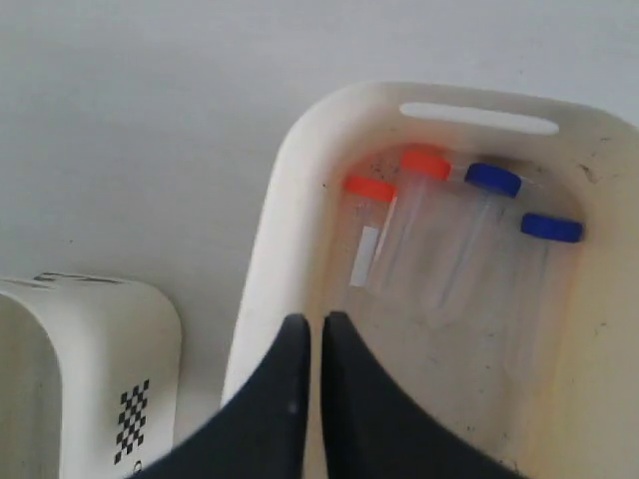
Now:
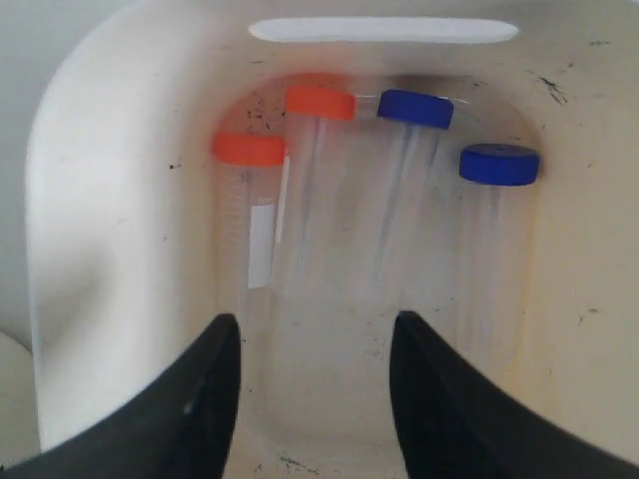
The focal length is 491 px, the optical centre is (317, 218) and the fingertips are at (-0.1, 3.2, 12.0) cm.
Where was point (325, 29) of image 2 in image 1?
[444, 110]
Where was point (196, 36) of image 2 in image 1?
[370, 105]
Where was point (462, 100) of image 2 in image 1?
[528, 179]
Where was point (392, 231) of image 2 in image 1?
[463, 267]
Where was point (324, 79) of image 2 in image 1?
[431, 149]
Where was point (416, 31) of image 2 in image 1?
[498, 117]
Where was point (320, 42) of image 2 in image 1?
[438, 119]
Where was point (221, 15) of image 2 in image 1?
[389, 95]
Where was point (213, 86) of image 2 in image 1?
[360, 140]
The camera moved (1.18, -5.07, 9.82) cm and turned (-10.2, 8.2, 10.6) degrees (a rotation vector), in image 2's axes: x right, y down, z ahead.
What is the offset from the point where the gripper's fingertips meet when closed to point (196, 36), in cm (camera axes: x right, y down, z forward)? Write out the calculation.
Match in image 1: (370, 105)
Lens distortion: small
With the camera's turn undone = (370, 105) rotated by (10.2, -8.2, -10.6) degrees = (269, 7)
Disparity in x = 269 - 196 = 73 px
Pixels from centre = 269 - 317 = -48 px
Depth = (focal length × move right - pixels from centre × move ahead) / disparity = (491 × 1.18 - (-48) × 9.82) / 73 = (579.38 - (-471.36)) / 73 = 1050.74 / 73 = 14.4 cm
Right of the camera = (x - centre x) × depth / focal length = (196 - 317) × 14.4 / 491 = -3.5 cm
Down from the camera = (y - centre y) × depth / focal length = (36 - 218) × 14.4 / 491 = -5.3 cm
Offset = (right, down, depth) - fingertips = (-3.5, -5.3, 14.4) - (-0.1, 3.2, 12.0) = (-3.4, -8.5, 2.4) cm
Between the fingers? no
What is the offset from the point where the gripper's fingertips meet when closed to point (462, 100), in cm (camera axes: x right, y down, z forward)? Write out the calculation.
Match in image 1: (528, 179)
Lens distortion: small
With the camera's turn undone = (528, 179) rotated by (10.2, -8.2, -10.6) degrees = (437, 61)
Disparity in y = 61 - 100 = -39 px
Pixels from centre = 61 - 218 = -157 px
Depth = (focal length × move down - pixels from centre × move ahead) / disparity = (491 × (-5.07) - (-157) × 9.82) / (-39) = (-2489.37 - (-1541.74)) / (-39) = -947.63 / (-39) = 24.3 cm
Right of the camera = (x - centre x) × depth / focal length = (462 - 317) × 24.3 / 491 = 7.2 cm
Down from the camera = (y - centre y) × depth / focal length = (100 - 218) × 24.3 / 491 = -5.8 cm
Offset = (right, down, depth) - fingertips = (7.2, -5.8, 24.3) - (-0.1, 3.2, 12.0) = (7.3, -9.0, 12.3) cm
Between the fingers? no
